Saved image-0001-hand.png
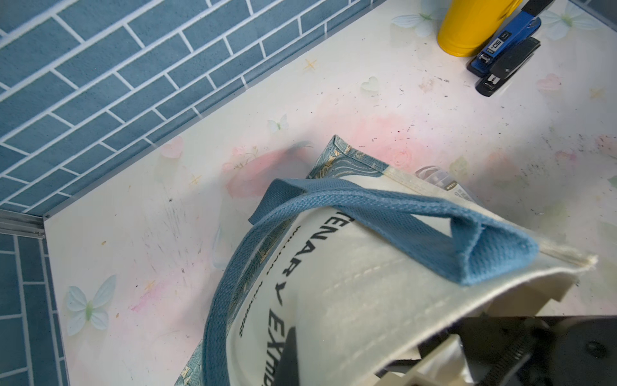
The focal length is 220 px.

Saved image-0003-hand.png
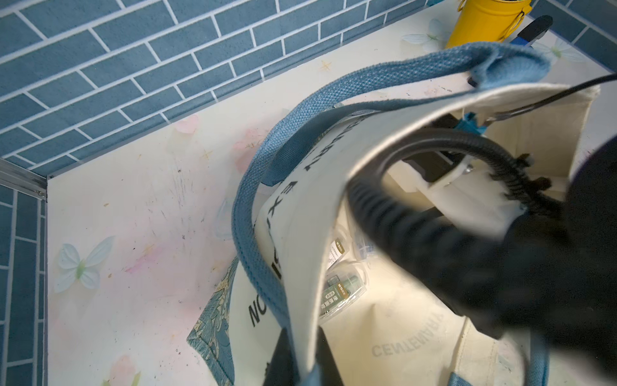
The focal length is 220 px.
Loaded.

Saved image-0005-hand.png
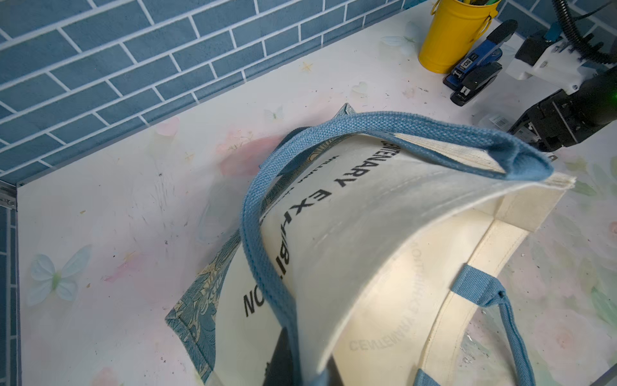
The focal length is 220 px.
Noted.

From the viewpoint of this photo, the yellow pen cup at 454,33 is 39.9 centimetres away.
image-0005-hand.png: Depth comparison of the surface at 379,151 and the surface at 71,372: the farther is the surface at 71,372.
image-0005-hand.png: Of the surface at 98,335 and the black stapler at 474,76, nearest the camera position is the surface at 98,335.
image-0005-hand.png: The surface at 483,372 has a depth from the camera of 29.1 centimetres.
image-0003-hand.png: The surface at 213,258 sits 36.2 centimetres from the camera.
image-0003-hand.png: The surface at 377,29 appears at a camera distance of 53.1 centimetres.
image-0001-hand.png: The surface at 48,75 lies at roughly 31.6 centimetres from the camera.
